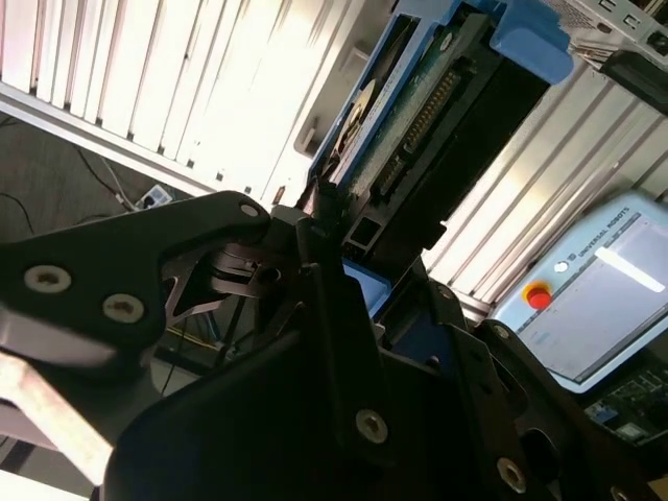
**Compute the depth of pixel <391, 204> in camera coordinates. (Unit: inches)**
Somewhere near 4.6 in.

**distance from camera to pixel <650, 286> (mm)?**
561 mm, roughly.

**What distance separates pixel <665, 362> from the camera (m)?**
Its depth is about 1.669 m.

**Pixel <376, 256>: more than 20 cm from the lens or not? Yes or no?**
no

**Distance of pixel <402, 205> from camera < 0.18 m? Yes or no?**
yes

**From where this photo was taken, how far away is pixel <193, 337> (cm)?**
I'd say 169.1 cm.

